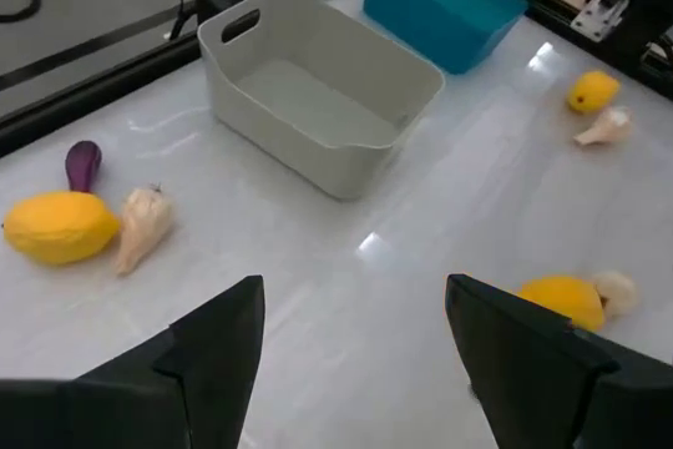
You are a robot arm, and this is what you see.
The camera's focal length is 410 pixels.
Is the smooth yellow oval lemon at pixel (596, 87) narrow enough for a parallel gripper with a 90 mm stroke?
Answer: Yes.
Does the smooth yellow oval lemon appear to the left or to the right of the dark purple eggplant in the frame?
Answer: Right.
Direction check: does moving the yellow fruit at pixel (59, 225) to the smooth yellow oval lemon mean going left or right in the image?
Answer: Right.
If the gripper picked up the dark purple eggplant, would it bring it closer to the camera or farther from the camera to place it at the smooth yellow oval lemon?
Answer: Farther.
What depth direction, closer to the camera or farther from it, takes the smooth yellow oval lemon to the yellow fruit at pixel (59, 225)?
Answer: Closer.
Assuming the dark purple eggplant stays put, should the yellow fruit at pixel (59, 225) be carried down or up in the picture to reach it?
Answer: Up.
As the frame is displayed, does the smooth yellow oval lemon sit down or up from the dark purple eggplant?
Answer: Up.
